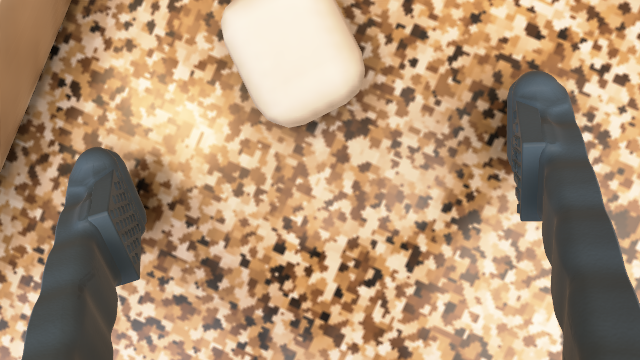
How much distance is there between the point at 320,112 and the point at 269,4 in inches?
1.41

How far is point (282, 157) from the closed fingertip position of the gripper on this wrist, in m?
0.02

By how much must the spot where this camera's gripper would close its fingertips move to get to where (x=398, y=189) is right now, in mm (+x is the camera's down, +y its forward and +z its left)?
(13, 8, -29)

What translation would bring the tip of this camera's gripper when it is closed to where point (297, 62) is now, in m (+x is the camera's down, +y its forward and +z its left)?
(-0.025, -0.023, 0.005)

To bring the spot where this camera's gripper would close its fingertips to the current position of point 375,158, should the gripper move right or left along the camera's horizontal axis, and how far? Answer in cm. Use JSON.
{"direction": "right", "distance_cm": 2.1}

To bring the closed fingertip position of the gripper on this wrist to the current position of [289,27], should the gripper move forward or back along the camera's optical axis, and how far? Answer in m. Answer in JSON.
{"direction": "back", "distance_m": 0.023}

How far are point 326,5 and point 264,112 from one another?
0.04m

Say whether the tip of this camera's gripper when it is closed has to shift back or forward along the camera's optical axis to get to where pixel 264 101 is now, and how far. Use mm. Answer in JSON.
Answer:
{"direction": "back", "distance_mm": 19}

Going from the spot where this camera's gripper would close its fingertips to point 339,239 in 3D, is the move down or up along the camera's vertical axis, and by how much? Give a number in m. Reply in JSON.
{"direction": "down", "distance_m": 0.031}

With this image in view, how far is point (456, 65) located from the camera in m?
0.18

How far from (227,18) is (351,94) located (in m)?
0.04

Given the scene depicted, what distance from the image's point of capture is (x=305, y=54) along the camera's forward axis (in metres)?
0.15

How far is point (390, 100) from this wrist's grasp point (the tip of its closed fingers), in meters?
0.03

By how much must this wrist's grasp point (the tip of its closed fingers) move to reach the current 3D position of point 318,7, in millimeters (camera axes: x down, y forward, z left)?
(-41, -23, -1)

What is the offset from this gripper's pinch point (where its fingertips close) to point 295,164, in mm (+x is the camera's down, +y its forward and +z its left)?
(4, 11, 7)

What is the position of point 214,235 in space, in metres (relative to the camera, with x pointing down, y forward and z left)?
(0.020, 0.190, 0.038)

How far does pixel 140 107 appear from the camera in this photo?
19.1 centimetres

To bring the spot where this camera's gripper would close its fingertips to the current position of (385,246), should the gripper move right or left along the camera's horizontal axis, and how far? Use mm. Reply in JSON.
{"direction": "right", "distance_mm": 25}

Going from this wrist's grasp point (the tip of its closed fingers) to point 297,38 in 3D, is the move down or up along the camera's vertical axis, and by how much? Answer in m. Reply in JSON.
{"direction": "up", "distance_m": 0.032}

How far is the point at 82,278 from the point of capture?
124 mm
